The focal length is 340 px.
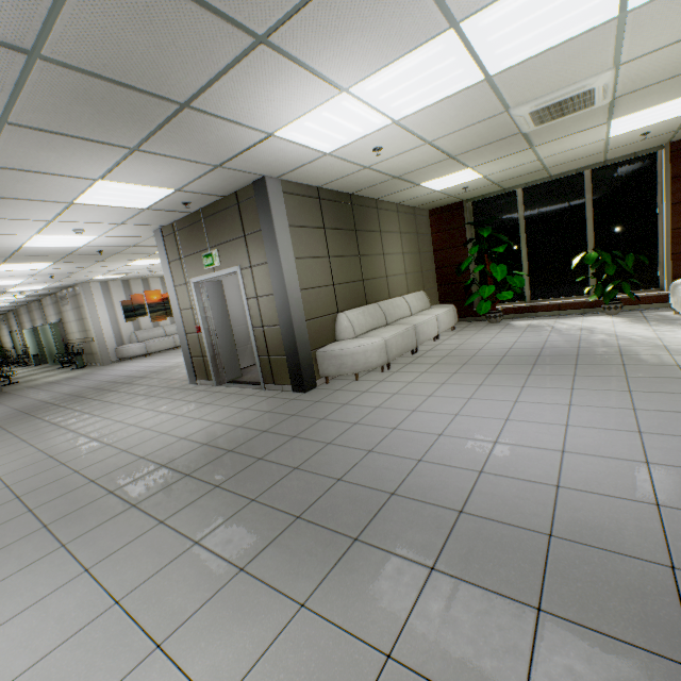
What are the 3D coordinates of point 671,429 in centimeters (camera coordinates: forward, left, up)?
(276, -269, -72)

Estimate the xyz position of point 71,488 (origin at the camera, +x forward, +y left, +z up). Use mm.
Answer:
(3455, 2726, -1506)

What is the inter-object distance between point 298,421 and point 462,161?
5020 mm

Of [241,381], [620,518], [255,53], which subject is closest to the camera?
[620,518]

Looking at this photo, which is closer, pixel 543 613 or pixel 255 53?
pixel 543 613

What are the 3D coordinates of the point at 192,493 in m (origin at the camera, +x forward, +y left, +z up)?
(3.00, 1.31, -1.34)

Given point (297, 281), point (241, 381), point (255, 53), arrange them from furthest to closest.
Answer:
1. point (241, 381)
2. point (297, 281)
3. point (255, 53)

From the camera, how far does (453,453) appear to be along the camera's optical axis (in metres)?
2.94

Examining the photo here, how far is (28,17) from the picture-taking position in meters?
1.88

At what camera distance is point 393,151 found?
479cm

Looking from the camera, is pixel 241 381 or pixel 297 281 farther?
pixel 241 381

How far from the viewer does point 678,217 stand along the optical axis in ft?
22.7

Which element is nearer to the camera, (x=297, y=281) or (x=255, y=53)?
(x=255, y=53)

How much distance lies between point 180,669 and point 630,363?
5409 mm

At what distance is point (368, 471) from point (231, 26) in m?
3.32

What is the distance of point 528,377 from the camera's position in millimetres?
4484

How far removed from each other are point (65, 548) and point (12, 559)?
379 millimetres

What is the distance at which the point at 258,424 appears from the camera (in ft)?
14.5

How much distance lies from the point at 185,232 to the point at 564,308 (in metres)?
8.74

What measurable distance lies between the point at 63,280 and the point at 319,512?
44.3ft

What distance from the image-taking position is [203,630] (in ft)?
5.58

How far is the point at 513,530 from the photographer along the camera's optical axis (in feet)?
6.57

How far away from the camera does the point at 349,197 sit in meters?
6.63
